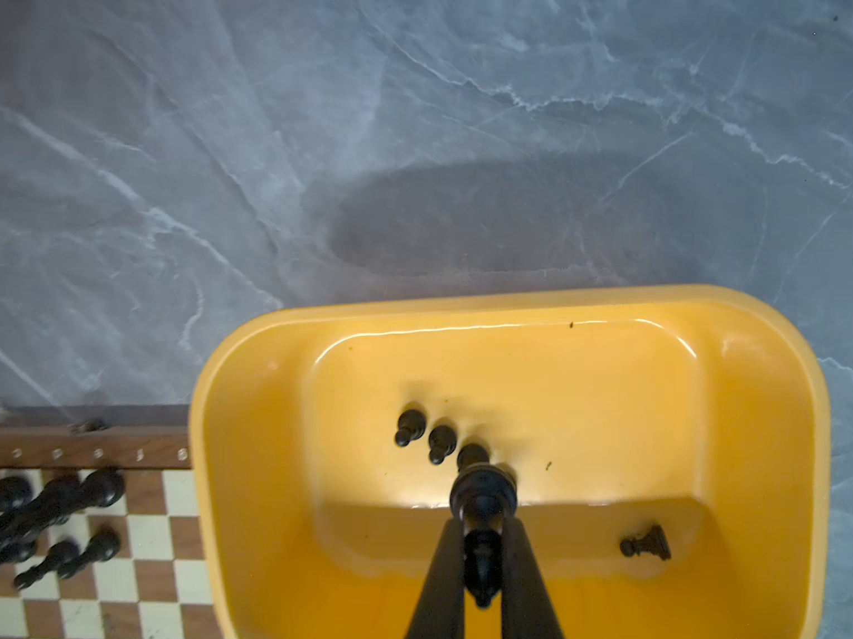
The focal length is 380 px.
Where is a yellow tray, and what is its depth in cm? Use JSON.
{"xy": [649, 402], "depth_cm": 20.0}
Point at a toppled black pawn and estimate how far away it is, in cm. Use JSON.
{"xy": [62, 553], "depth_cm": 21.4}
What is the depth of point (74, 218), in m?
0.214
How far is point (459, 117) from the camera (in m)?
0.194
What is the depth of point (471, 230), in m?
0.200
